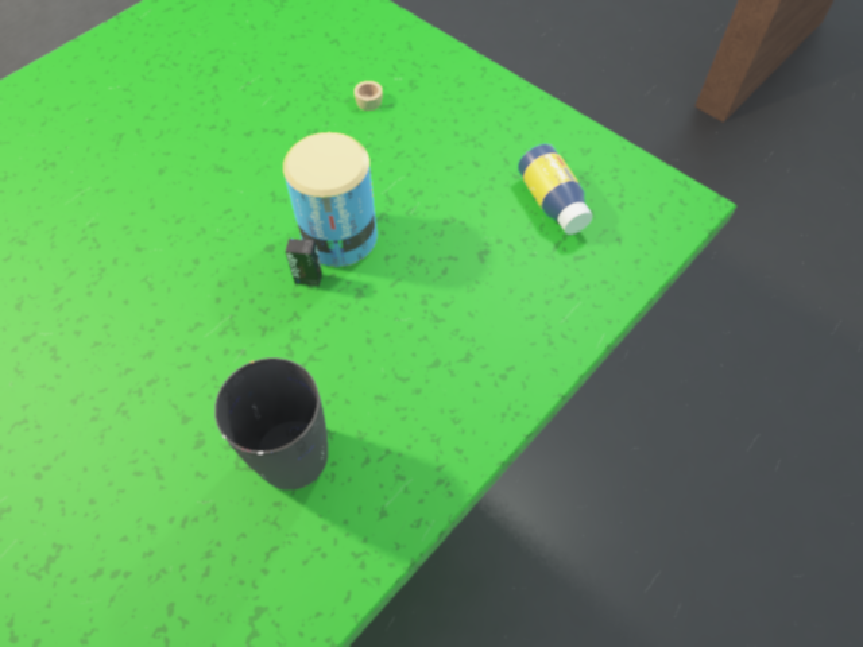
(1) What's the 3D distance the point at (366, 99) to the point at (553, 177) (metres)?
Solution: 0.24
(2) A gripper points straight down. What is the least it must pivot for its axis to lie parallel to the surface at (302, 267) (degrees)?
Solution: 0
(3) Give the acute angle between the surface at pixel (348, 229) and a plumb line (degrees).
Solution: 0
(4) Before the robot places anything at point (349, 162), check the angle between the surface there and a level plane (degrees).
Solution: 0
